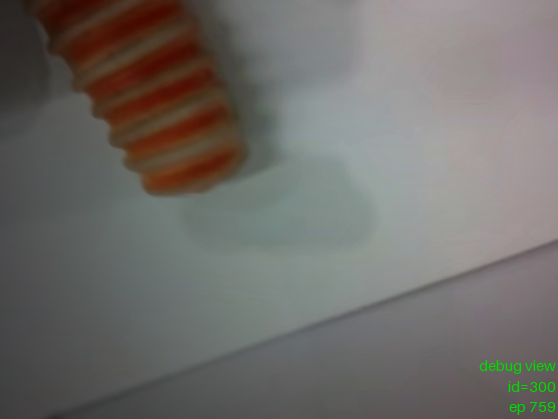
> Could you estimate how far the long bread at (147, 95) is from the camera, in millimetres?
237 mm
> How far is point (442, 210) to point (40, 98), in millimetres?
224 mm
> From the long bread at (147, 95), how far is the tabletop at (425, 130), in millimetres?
148 mm
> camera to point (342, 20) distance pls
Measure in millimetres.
266 mm
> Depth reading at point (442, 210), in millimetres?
308 mm
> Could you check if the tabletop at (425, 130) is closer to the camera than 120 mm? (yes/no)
No
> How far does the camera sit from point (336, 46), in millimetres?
270 mm
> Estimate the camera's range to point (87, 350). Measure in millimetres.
324 mm
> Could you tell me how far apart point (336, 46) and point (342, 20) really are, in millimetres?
13 mm
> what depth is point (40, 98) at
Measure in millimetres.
268 mm
